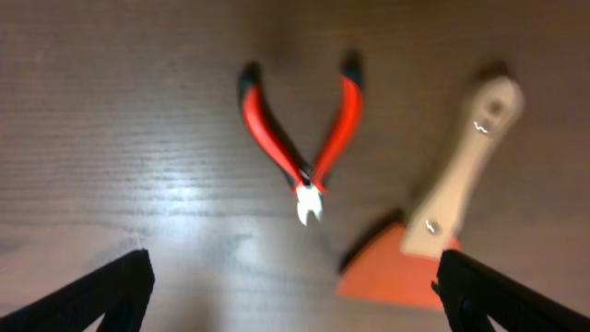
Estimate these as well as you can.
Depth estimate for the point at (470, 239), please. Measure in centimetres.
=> 23.9 cm.
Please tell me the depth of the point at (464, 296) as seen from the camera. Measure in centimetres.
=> 8.1 cm.
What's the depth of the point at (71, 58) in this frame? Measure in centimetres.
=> 16.7 cm.
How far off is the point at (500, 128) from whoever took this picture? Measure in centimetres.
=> 18.6 cm.
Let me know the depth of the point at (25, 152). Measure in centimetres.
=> 18.6 cm.
